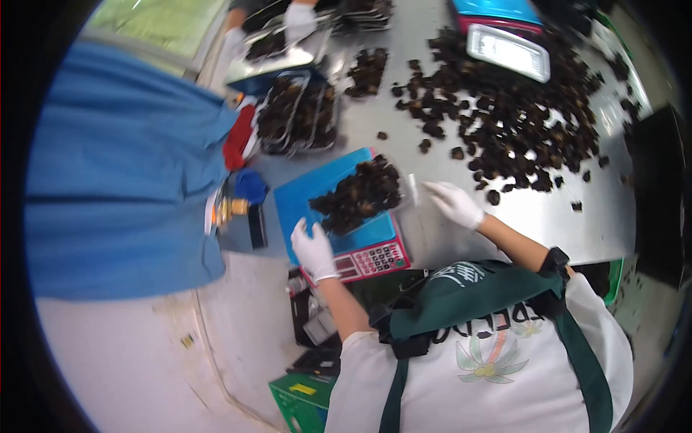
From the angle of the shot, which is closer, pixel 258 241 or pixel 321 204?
pixel 321 204

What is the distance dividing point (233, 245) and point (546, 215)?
1124 millimetres

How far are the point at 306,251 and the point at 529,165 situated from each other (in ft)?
1.902

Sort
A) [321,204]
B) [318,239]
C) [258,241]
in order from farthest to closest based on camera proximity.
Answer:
[258,241]
[321,204]
[318,239]

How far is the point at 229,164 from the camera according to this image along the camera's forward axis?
0.752 m

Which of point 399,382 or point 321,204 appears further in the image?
point 321,204

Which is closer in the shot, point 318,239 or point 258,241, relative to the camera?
point 318,239

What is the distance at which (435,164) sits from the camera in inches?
21.61

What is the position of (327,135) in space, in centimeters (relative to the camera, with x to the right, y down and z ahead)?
(-10.2, -25.0, 61.8)

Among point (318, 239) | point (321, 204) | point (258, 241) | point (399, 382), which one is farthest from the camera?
point (258, 241)

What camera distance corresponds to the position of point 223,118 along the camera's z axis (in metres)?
0.711

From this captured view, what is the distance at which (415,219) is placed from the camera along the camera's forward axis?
573mm

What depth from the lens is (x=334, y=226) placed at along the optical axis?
515 mm

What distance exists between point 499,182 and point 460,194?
0.183 meters

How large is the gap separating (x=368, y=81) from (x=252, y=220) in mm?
622

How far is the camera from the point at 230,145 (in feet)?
2.417

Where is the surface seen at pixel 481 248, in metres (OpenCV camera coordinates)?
(0.309, 0.073, 0.509)

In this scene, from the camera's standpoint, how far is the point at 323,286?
1.380ft

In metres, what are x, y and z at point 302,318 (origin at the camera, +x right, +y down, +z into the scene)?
(-0.447, 0.743, 1.513)

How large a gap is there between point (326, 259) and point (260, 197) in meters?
0.456

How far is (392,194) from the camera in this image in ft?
1.518

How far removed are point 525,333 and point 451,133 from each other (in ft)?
1.673

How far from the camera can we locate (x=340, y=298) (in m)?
0.393
